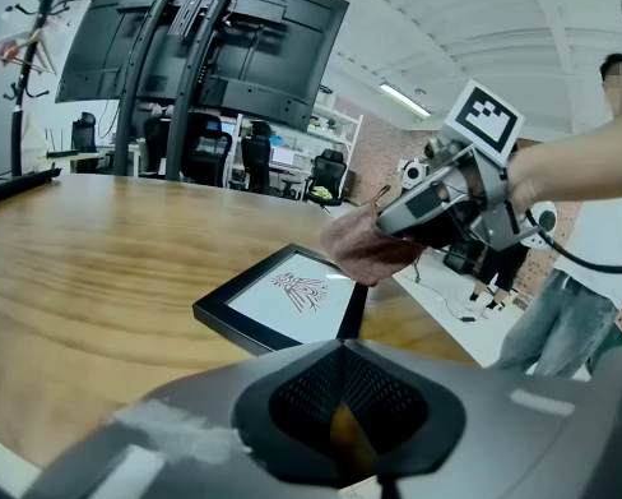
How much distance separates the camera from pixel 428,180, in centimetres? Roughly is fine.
15 cm
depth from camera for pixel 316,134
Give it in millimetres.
2969 mm
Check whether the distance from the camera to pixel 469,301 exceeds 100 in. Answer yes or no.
no
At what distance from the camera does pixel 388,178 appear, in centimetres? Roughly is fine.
419 cm
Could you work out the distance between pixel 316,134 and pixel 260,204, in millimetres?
3129 mm
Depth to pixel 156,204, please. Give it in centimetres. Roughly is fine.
30 cm
